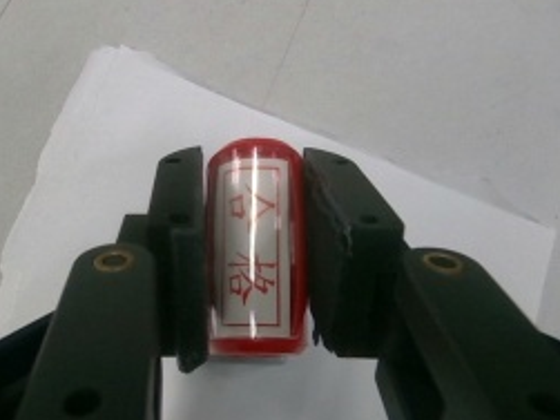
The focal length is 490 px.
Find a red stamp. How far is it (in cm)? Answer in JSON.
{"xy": [255, 262], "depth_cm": 10.2}
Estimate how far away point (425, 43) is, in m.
0.17
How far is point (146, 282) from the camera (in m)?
0.07
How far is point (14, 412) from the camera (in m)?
0.07
